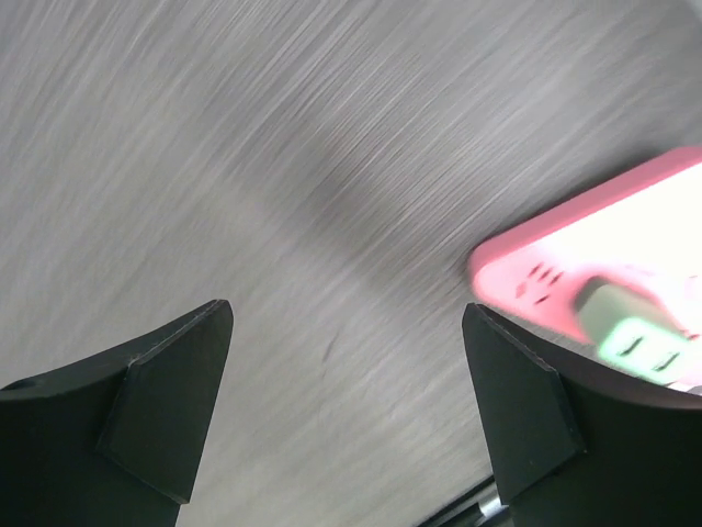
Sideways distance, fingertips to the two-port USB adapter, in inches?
right 5.2 inches

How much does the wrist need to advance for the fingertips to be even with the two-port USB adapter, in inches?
approximately 0.6 inches

